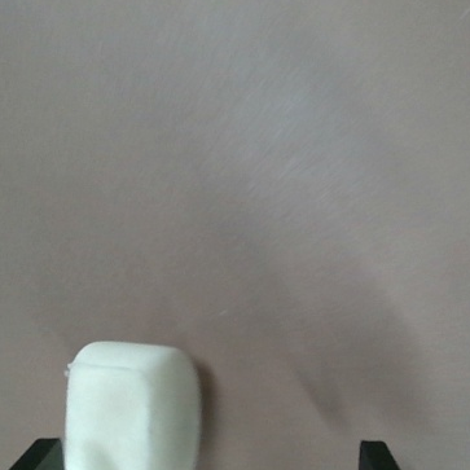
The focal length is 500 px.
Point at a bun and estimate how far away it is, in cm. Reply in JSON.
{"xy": [135, 435], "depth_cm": 15.6}
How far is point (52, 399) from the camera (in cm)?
20.8
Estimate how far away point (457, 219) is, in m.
0.168
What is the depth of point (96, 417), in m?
0.158
